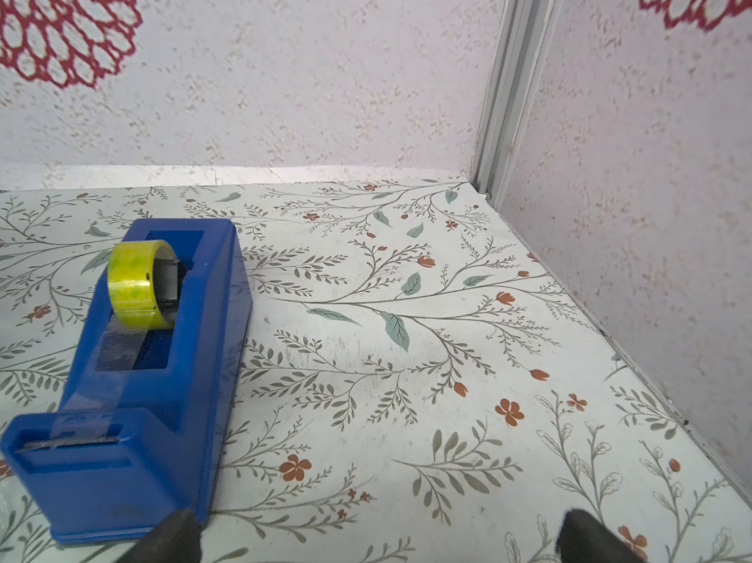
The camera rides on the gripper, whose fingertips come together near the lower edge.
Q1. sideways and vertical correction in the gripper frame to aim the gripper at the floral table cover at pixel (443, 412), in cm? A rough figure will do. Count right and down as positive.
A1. (4, 6)

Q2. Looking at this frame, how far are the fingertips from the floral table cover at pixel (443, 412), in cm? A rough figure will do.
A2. 13

